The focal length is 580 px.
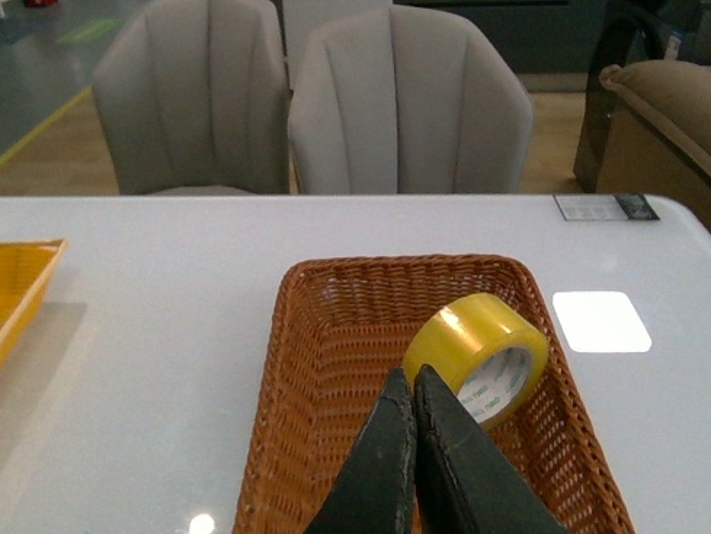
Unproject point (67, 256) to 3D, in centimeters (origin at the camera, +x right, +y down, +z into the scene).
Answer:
(-36.4, -1.3, 73.4)

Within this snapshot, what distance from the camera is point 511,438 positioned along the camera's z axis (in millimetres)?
479

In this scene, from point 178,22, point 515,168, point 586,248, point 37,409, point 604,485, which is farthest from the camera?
point 178,22

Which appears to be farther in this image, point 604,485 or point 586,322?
point 586,322

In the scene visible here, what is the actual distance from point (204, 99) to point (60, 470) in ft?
3.60

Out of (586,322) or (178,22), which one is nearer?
(586,322)

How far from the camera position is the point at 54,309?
64.9 centimetres

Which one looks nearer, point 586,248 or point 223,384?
point 223,384

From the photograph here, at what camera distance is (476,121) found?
42.68 inches

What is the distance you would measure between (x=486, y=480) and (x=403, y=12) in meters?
1.13

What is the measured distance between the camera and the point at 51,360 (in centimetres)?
58.5

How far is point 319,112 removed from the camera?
105.7 cm

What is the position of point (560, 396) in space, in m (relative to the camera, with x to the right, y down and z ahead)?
(0.158, 0.099, 0.444)

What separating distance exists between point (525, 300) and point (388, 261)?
0.14 m

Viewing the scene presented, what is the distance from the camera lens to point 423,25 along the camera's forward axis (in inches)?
42.16

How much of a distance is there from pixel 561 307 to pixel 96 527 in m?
0.49

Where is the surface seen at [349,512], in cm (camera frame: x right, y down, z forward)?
(-0.1, 2.8, 6.7)

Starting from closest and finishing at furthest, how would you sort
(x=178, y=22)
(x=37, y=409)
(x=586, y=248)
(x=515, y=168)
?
1. (x=37, y=409)
2. (x=586, y=248)
3. (x=515, y=168)
4. (x=178, y=22)

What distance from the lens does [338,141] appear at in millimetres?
1115

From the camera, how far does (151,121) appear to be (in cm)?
142.6

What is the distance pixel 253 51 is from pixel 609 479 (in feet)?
3.81

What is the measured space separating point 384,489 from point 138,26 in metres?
1.49

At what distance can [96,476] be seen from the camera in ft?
1.57
